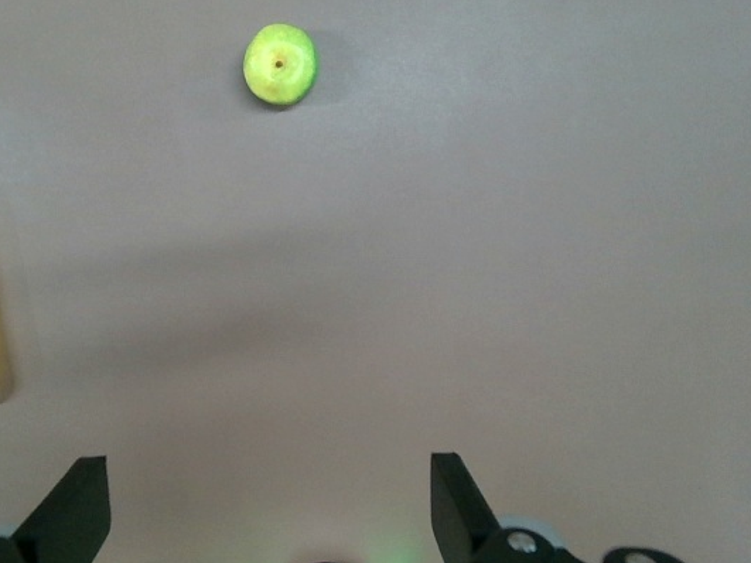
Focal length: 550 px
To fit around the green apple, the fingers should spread 7.4 cm.
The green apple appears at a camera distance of 54.5 cm.
